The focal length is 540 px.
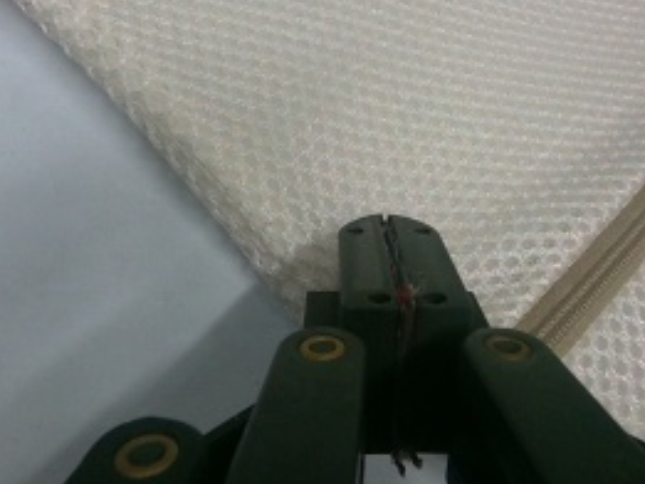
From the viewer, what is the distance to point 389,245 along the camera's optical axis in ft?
0.303

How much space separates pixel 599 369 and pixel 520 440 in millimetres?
59

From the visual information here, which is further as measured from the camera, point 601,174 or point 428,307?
point 601,174

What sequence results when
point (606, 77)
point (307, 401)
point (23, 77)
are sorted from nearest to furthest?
point (307, 401)
point (23, 77)
point (606, 77)

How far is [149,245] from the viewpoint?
10.7 cm

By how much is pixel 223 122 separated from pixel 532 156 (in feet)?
0.240

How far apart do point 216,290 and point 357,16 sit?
7.6cm

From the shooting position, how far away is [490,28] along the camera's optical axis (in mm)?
140

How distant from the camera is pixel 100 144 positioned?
0.366 feet

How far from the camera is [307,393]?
0.201ft

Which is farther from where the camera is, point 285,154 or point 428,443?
point 285,154

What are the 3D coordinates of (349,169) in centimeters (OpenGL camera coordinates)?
(0.6, 1.6, -11.9)

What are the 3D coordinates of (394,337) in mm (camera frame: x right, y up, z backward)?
(10, -13, -75)

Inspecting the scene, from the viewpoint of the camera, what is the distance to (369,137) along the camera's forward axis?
122 millimetres

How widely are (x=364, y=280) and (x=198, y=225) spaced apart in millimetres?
44

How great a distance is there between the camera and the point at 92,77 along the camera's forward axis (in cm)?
11.2

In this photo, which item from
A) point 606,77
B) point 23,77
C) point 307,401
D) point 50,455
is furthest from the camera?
point 606,77

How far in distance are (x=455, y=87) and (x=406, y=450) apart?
0.292ft

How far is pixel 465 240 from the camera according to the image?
11.5cm

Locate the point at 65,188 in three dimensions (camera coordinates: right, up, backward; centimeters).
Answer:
(-5.1, 1.1, -10.7)

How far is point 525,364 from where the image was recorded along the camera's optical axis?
66 millimetres

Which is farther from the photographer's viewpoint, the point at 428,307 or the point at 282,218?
the point at 282,218

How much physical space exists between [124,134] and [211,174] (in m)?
0.020
